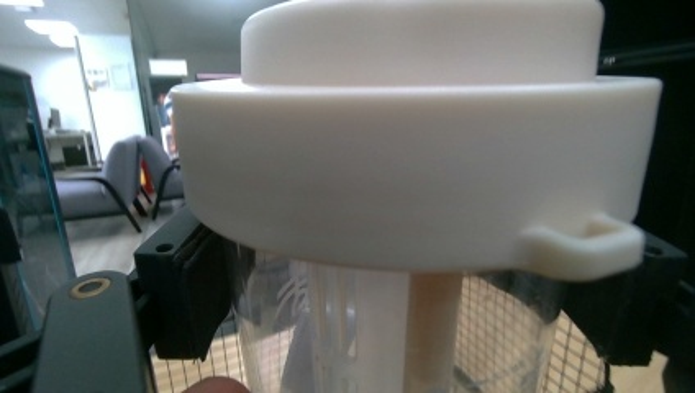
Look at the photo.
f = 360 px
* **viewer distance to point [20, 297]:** 114 cm
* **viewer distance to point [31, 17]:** 323 cm
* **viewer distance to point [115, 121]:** 375 cm
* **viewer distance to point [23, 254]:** 125 cm
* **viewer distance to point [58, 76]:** 355 cm
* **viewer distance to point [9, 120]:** 123 cm
